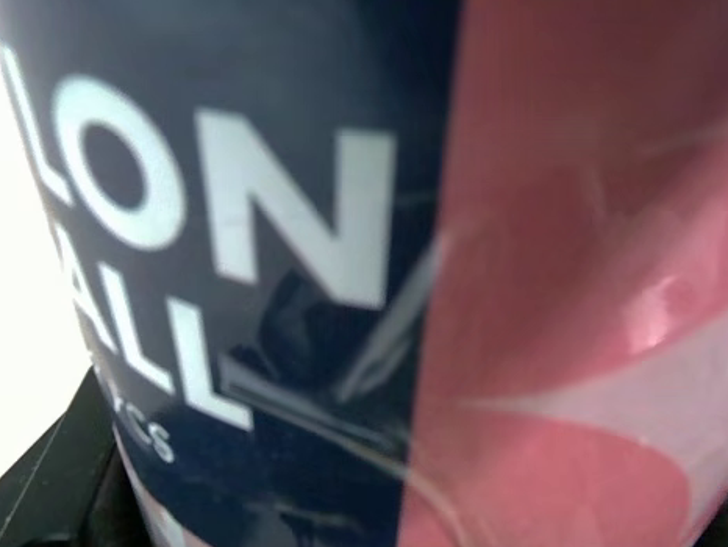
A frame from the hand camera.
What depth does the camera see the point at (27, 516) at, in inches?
Seen from the camera, the point at (27, 516) lies at a depth of 2.3 inches.
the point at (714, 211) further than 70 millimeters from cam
no
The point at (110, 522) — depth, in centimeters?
The distance between the lens and the point at (110, 522) is 6.1 centimeters.
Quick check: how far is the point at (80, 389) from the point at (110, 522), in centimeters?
The actual distance between the point at (80, 389) and the point at (110, 522) is close to 1.8 centimeters.
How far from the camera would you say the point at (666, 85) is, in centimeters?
The range from the camera to the point at (666, 85) is 3.7 centimeters.
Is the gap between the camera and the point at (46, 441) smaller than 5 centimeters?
no
